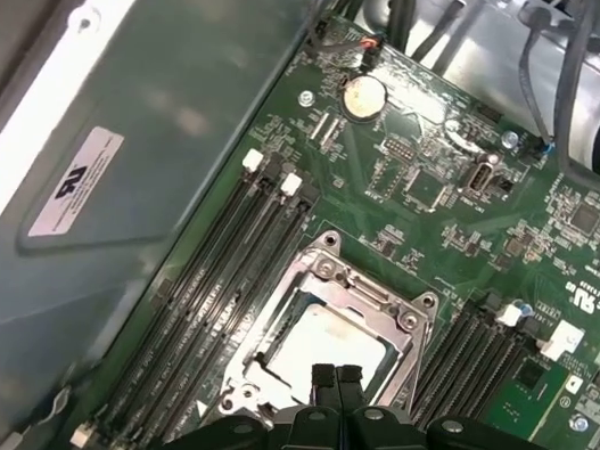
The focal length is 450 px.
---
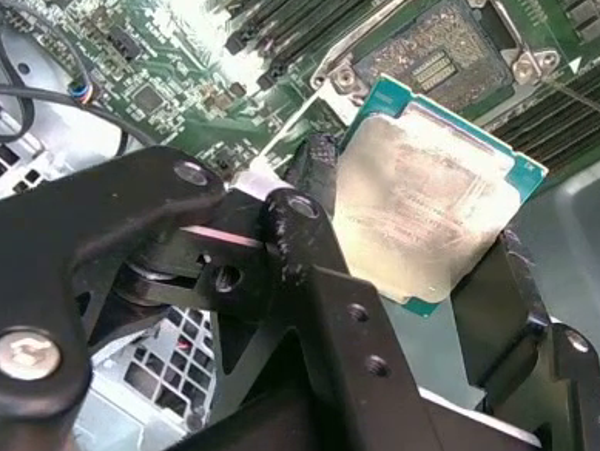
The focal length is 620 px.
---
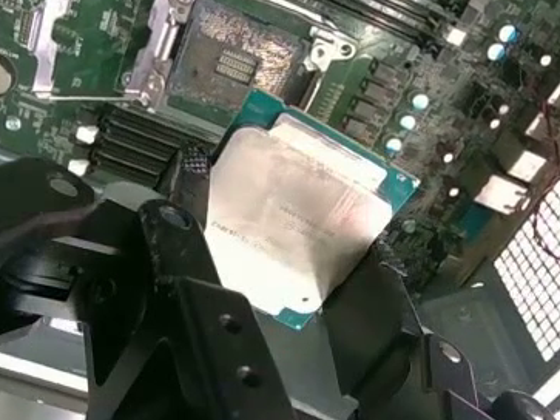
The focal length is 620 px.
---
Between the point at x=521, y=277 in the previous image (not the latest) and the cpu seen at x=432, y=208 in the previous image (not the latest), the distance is 2.6 centimeters.
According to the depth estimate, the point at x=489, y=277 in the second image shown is 14.0 centimeters from the camera.
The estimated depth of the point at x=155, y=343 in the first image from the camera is 22.1 centimeters.
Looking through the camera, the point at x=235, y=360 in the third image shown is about 7.7 centimeters away.
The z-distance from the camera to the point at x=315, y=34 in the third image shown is 30.4 centimeters.
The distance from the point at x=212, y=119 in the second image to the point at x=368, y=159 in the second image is 19.5 centimeters.
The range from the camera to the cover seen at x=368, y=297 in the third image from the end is 21.2 centimeters.
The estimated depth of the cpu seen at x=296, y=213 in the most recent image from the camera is 14.3 centimeters.
